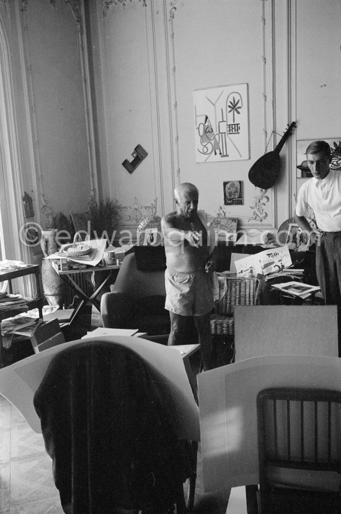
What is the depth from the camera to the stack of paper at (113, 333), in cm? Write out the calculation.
Edges: (83, 336), (138, 333)
Real size across the view ≈ 28.9 cm
Size in pixels = √((138 - 83)² + (336 - 333)²) = 55 px
Focal length ≈ 500 px
Distance = focal length · real size / size in pixels = 500 · 28.9 / 55 = 262.7 cm
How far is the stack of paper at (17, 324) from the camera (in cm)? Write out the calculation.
Edges: (1, 329), (38, 317)
Real size across the view ≈ 34.6 cm
Size in pixels = √((38 - 1)² + (329 - 317)²) = 39 px
Distance = focal length · real size / size in pixels = 500 · 34.6 / 39 = 443.6 cm
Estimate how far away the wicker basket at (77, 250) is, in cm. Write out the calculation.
Edges: (58, 252), (92, 248)
Real size across the view ≈ 29.9 cm
Size in pixels = √((92 - 58)² + (252 - 248)²) = 34 px
Distance = focal length · real size / size in pixels = 500 · 29.9 / 34 = 439.7 cm
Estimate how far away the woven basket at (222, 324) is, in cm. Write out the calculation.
Edges: (210, 324), (234, 324)
Real size across the view ≈ 19.7 cm
Size in pixels = 234 - 210 = 24 px
Distance = focal length · real size / size in pixels = 500 · 19.7 / 24 = 410.4 cm
